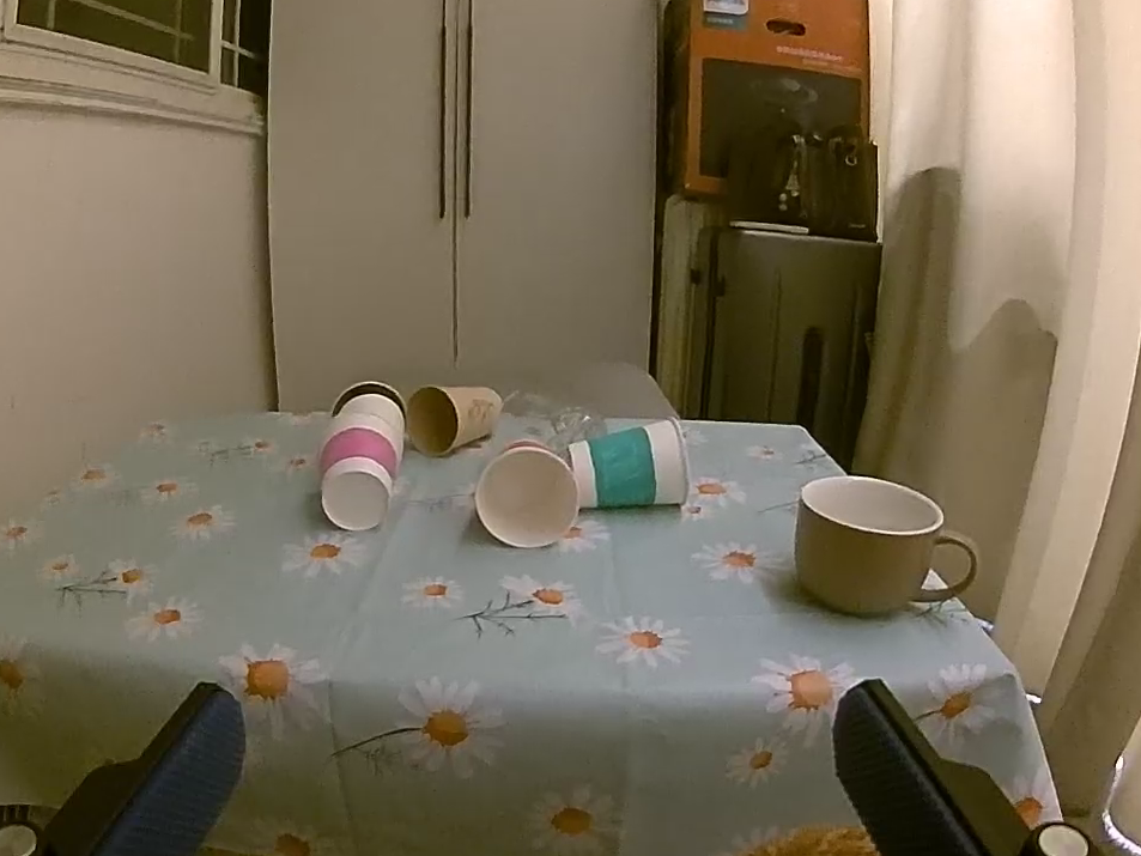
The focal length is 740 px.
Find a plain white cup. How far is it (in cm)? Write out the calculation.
Pixel: (528, 498)
Endpoints: (526, 443), (526, 548)
Apparent span = 548 − 443 = 105 px
Actual span ≈ 7.8 cm
Depth = focal length × actual span ÷ apparent span = 740 × 7.8 ÷ 105 = 55.0 cm
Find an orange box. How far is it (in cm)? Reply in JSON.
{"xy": [775, 78], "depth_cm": 134.3}
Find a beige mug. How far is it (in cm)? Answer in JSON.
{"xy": [873, 545], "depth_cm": 41.4}
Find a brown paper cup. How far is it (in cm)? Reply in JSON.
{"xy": [454, 418], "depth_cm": 72.7}
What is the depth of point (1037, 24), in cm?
73.2
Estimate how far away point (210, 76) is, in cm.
138.4
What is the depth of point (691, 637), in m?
0.43
